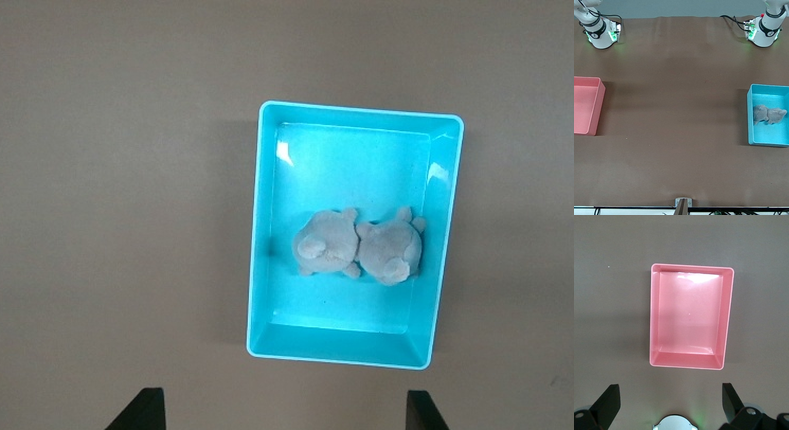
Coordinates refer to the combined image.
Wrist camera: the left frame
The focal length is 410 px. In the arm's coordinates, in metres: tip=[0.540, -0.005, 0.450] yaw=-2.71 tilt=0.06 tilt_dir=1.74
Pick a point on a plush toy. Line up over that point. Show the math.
Plush toy: at (386, 250)
Spot straight below the gripper: (309, 262)
Gap right in the image ≈ 0.102 m
Gap up in the image ≈ 0.014 m
Image right, in the arm's axes = (cos(yaw), sin(yaw)) = (cos(-2.71), sin(-2.71)) = (-0.908, -0.418)
Image up, in the arm's axes = (-sin(yaw), cos(yaw)) = (0.418, -0.908)
Move = gap right · image right + gap up · image up = 0.102 · (-0.908, -0.418) + 0.014 · (0.418, -0.908) = (-0.087, -0.055) m
New position = tip + move = (0.540, -0.005) + (-0.087, -0.055) = (0.453, -0.060) m
Length of the move = √((-0.087)² + (-0.055)²) = 0.103 m
Lined up before the move (within 0.02 m)? 0.103 ≥ 0.02, so no
